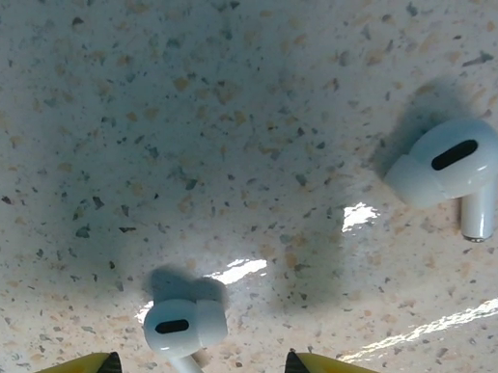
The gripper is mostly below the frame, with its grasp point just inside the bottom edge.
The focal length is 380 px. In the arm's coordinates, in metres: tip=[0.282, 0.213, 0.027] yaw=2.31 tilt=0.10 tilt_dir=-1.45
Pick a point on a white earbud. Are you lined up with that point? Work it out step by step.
White earbud: at (182, 332)
Going straight down, the gripper lands at: (204, 353)
Error right in the image ≈ -0.005 m
Error up in the image ≈ 0.008 m
Image right, in the arm's axes = (cos(yaw), sin(yaw)) = (cos(2.31), sin(2.31)) = (-0.674, 0.739)
Image up, in the arm's axes = (-sin(yaw), cos(yaw)) = (-0.739, -0.674)
Move = error right * image right + error up * image up = -0.005 * (-0.674, 0.739) + 0.008 * (-0.739, -0.674) = (-0.003, -0.009) m
New position = tip + move = (0.282, 0.213) + (-0.003, -0.009) = (0.279, 0.204) m
Distance to move = sqrt((-0.003)^2 + (-0.009)^2) = 0.009 m
Lined up (within 0.02 m)? 0.009 < 0.02, so yes
